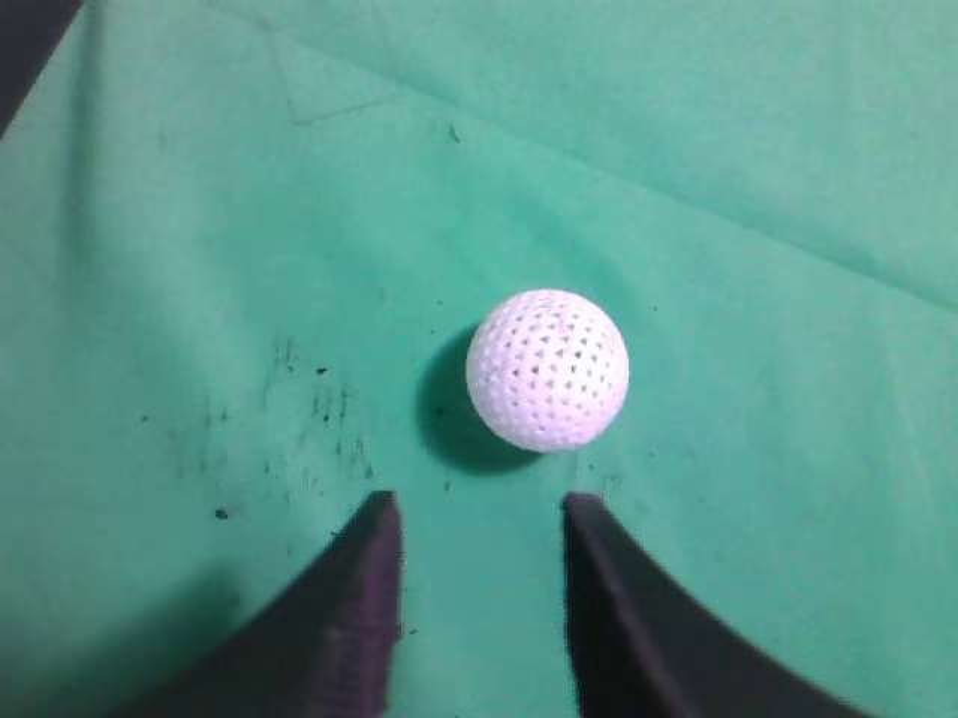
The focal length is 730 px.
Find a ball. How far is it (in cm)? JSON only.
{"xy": [547, 371], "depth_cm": 17.1}
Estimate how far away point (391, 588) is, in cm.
10.3
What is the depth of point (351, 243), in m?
0.21
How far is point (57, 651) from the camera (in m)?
0.21
